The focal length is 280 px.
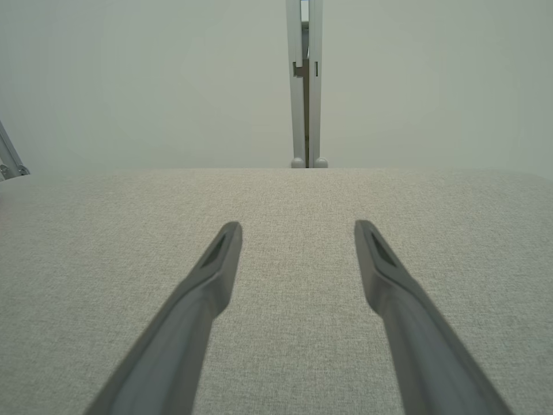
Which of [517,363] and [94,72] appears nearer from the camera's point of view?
[517,363]

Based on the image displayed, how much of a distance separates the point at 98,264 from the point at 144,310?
9.3cm

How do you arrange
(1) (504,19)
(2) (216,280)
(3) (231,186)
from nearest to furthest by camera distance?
(2) (216,280) < (3) (231,186) < (1) (504,19)

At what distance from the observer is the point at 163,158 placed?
91.7 cm

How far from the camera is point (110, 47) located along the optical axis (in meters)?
0.766

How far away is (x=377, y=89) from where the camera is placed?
28.38 inches

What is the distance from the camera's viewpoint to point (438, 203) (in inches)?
13.94

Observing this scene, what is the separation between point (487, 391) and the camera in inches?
1.98

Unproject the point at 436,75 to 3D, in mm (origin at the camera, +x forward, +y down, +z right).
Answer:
(682, -327, 398)

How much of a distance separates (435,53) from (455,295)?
0.657m

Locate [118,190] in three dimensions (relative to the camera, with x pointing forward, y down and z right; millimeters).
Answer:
(446, -26, -243)

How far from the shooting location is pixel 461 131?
0.739 metres

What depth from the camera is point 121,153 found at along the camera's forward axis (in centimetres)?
92.7

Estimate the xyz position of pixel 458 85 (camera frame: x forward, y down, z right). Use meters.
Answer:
(0.684, -0.306, 0.456)

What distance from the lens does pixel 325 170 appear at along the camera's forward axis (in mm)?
483

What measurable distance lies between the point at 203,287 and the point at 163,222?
0.982 ft

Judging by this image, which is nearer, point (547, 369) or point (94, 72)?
point (547, 369)

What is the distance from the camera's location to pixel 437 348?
0.195ft

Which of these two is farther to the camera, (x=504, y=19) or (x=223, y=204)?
(x=504, y=19)

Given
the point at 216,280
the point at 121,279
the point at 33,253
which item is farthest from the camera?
the point at 33,253

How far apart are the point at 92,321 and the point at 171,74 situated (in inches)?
28.35

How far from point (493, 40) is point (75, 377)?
0.928 metres

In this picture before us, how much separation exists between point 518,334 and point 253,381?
0.200m
